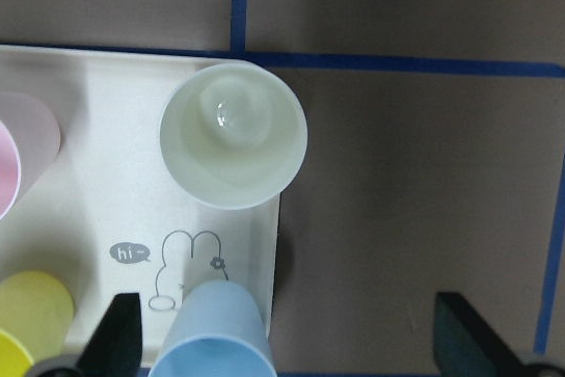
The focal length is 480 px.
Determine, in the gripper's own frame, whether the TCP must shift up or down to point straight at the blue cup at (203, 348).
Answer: down
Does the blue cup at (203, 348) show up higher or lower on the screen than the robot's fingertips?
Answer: lower
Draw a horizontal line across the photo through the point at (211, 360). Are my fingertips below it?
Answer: no
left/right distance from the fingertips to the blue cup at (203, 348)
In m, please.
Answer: 0.051m to the left
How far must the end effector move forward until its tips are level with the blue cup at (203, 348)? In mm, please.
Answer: 175mm
